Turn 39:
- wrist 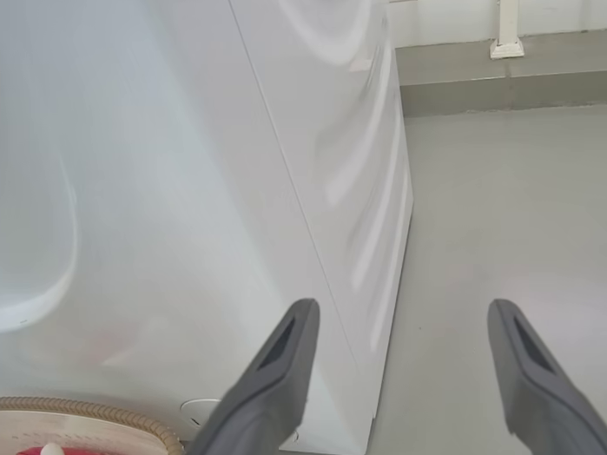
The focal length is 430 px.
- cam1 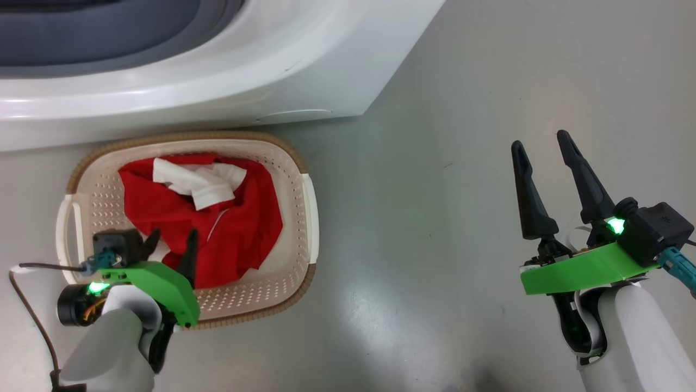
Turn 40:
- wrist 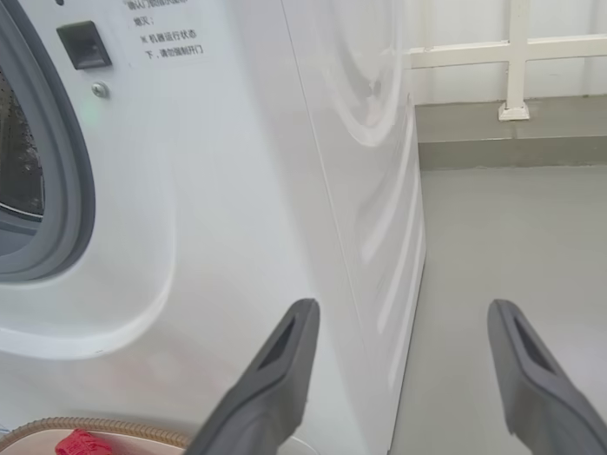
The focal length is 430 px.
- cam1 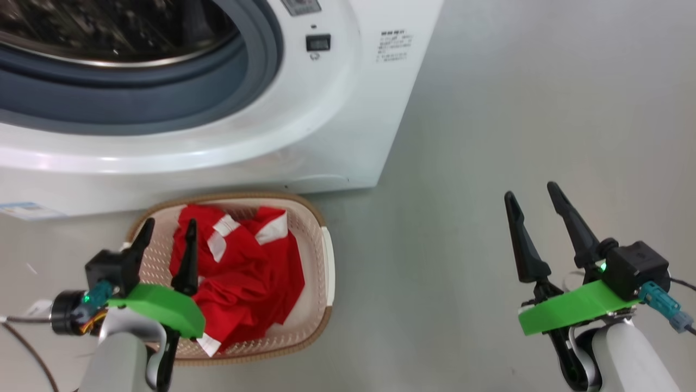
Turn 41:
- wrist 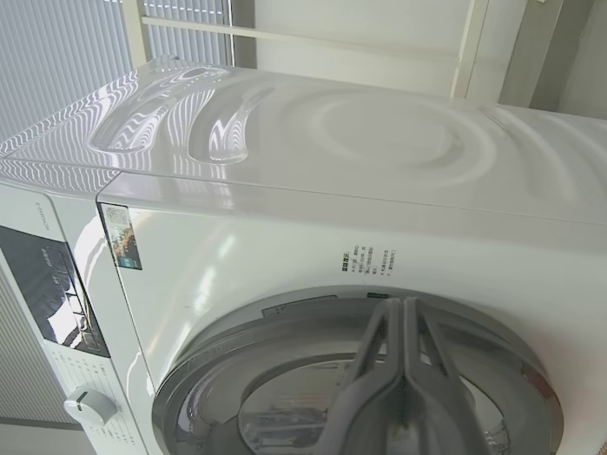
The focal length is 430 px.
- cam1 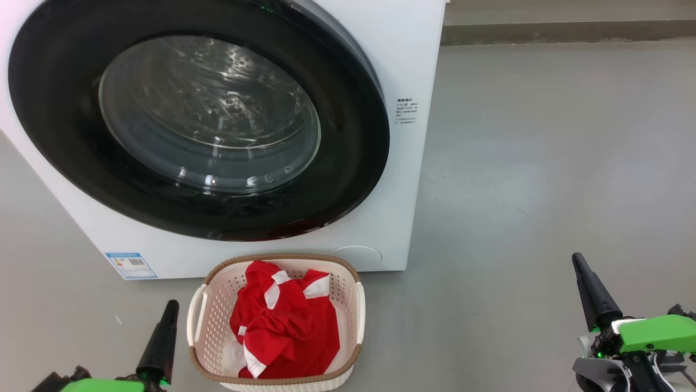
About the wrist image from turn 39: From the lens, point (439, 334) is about 20.9 in away.
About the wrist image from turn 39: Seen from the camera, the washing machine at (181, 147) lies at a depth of 8.2 in.
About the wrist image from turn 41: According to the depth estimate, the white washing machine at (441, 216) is 15.7 in from the camera.
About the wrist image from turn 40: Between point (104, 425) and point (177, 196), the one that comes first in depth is point (177, 196).
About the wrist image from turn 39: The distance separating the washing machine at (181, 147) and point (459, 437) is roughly 15.9 in.
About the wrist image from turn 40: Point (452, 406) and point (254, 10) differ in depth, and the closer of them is point (254, 10).
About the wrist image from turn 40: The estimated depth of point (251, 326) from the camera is 12.9 in.
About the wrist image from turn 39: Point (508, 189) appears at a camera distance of 28.8 in.
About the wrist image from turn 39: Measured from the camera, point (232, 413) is 2.9 in away.
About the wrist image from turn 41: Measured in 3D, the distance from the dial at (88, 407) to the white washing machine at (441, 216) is 19.0 in.
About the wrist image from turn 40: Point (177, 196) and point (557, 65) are 48.0 in apart.
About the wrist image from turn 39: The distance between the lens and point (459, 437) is 16.5 in.
